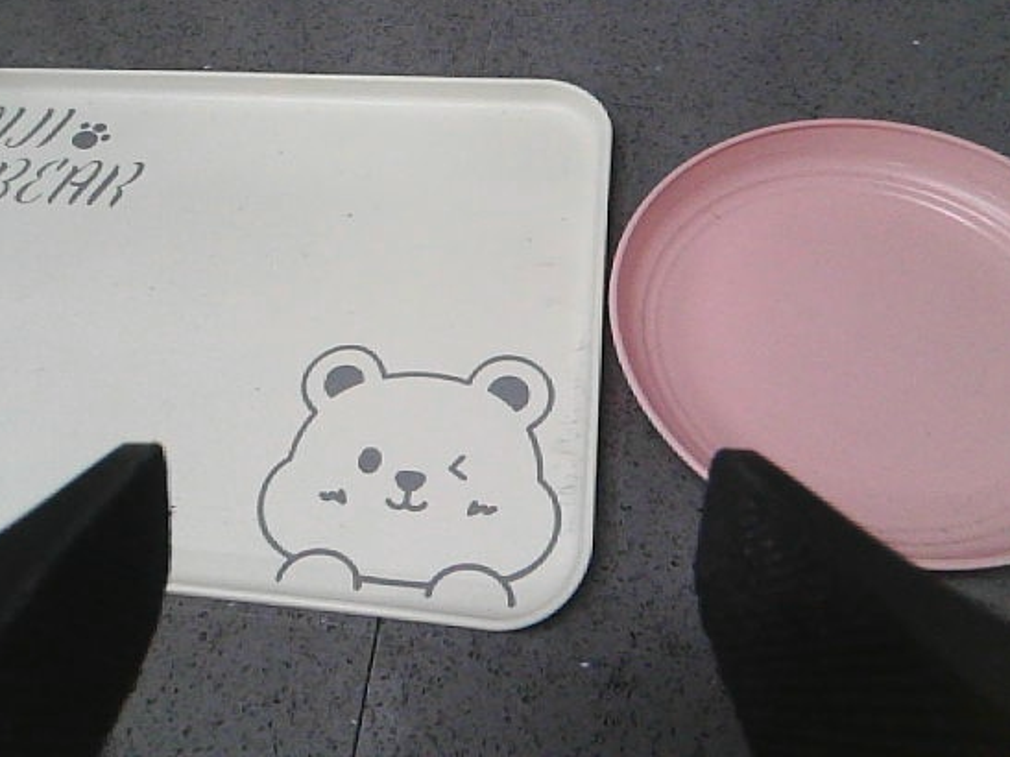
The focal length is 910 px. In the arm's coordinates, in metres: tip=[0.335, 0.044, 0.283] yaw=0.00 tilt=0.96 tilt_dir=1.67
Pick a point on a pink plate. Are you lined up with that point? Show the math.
Pink plate: pixel (822, 285)
Where the gripper would land if it went straight down: (519, 745)
Offset right in the image ≈ 0.134 m
Offset up in the image ≈ 0.173 m
Image right, in the arm's axes = (cos(yaw), sin(yaw)) = (cos(0.00), sin(0.00)) = (1.000, 0.000)
Image up, in the arm's axes = (-sin(yaw), cos(yaw)) = (0.000, 1.000)
Move = offset right × image right + offset up × image up = 0.134 × (1.000, 0.000) + 0.173 × (0.000, 1.000) = (0.134, 0.173) m
Goal = tip + move = (0.335, 0.044) + (0.134, 0.173) = (0.469, 0.217) m
Distance to move = √(0.134² + 0.173²) = 0.219 m
Lined up (within 0.02 m)? 0.219 ≥ 0.02, so no
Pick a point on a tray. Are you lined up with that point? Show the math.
Tray: pixel (322, 285)
Where the gripper would land if it went straight down: (519, 745)
Offset right in the image ≈ -0.081 m
Offset up in the image ≈ 0.188 m
Image right, in the arm's axes = (cos(yaw), sin(yaw)) = (cos(0.00), sin(0.00)) = (1.000, 0.000)
Image up, in the arm's axes = (-sin(yaw), cos(yaw)) = (0.000, 1.000)
Move = offset right × image right + offset up × image up = -0.081 × (1.000, 0.000) + 0.188 × (0.000, 1.000) = (-0.081, 0.188) m
Goal = tip + move = (0.335, 0.044) + (-0.081, 0.188) = (0.254, 0.232) m
Distance to move = √((-0.081)² + 0.188²) = 0.205 m
Lined up (within 0.02 m)? 0.205 ≥ 0.02, so no
